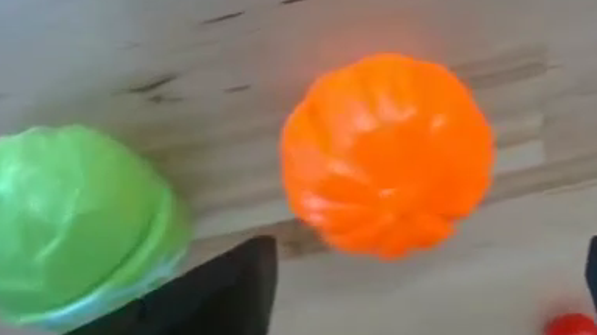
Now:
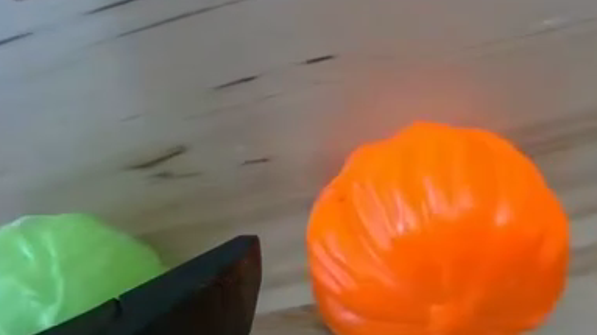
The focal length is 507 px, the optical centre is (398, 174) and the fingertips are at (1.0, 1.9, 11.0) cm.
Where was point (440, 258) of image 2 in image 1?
[390, 153]
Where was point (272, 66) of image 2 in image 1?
[253, 4]
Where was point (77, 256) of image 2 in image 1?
[91, 154]
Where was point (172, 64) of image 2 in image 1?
[168, 0]
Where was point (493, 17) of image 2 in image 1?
out of view
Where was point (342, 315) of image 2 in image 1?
[311, 203]
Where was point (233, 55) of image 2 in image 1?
out of view
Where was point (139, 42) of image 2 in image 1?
out of view
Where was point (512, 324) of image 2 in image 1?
[446, 210]
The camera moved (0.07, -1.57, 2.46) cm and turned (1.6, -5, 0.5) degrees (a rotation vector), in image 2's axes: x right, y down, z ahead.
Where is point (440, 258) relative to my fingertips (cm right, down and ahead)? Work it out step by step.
In image 1: (390, 153)
Lens distortion: small
With the camera's turn undone = (390, 153) rotated by (-1.6, 5, -0.5) degrees = (434, 167)
Disparity in y = 167 − 258 = -91 px
Pixels from centre = 167 − 174 = -7 px
Depth = (focal length × move down − pixels from centre × move ahead) / disparity = (507 × (-1.57) − (-7) × 2.46) / (-91) = (-795.99 − (-17.22)) / (-91) = -778.77 / (-91) = 8.6 cm
Right of the camera = (x − centre x) × depth / focal length = (440 − 398) × 8.6 / 507 = 0.7 cm
Down from the camera = (y − centre y) × depth / focal length = (258 − 174) × 8.6 / 507 = 1.4 cm
From the fingertips = (right, down, depth) − fingertips = (0.7, 1.4, 8.6) − (1.0, 1.9, 11.0) = (-0.3, -0.5, -2.4) cm
Would the fingertips close on that exact spot? maybe
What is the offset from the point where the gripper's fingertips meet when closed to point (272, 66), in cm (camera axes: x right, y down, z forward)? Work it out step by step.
In image 1: (253, 4)
Lens distortion: small
With the camera's turn undone = (253, 4) rotated by (-1.6, 5, -0.5) degrees = (299, 24)
Disparity in y = 24 − 66 = -42 px
Pixels from centre = 24 − 174 = -150 px
Depth = (focal length × move down − pixels from centre × move ahead) / disparity = (507 × (-1.57) − (-150) × 2.46) / (-42) = (-795.99 − (-369)) / (-42) = -426.99 / (-42) = 10.2 cm
Right of the camera = (x − centre x) × depth / focal length = (272 − 398) × 10.2 / 507 = -2.5 cm
Down from the camera = (y − centre y) × depth / focal length = (66 − 174) × 10.2 / 507 = -2.2 cm
From the fingertips = (right, down, depth) − fingertips = (-2.5, -2.2, 10.2) − (1.0, 1.9, 11.0) = (-3.5, -4.1, -0.8) cm
Would the fingertips close on that exact spot? no
